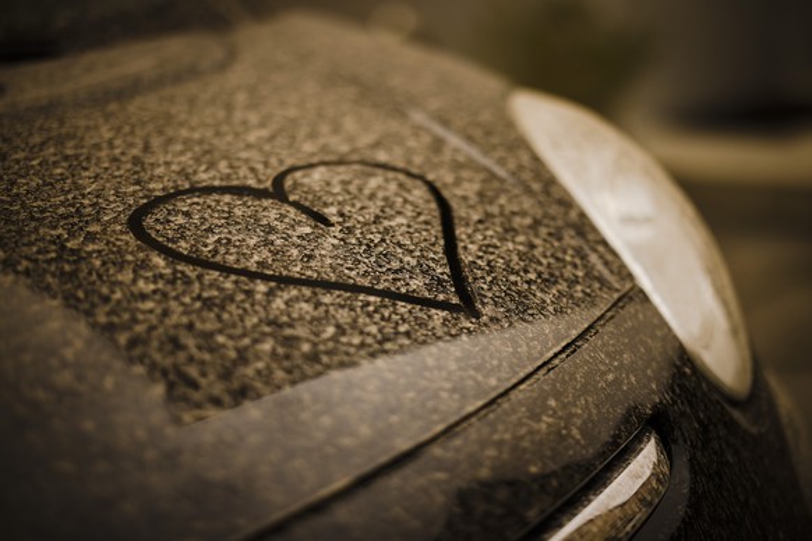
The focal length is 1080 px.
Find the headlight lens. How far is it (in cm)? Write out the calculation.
Position in the image: (645, 230)
Edges: (530, 91), (751, 384)
Size in pixels = sqrt((751 - 530)^2 + (384 - 91)^2) = 367 px
Physical size: about 44.3 cm
Distance from the camera = focal length * physical size / size in pixels = 1080 * 44.3 / 367 = 130.4 cm
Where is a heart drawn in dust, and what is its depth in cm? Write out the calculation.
Position in the image: (322, 222)
Edges: (133, 211), (459, 261)
Size in pixels = sqrt((459 - 133)^2 + (261 - 211)^2) = 330 px
Physical size: about 33.1 cm
Distance from the camera = focal length * physical size / size in pixels = 1080 * 33.1 / 330 = 108.3 cm
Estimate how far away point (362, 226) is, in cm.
111.1
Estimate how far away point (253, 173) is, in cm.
116.4
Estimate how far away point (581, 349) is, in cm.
107.4
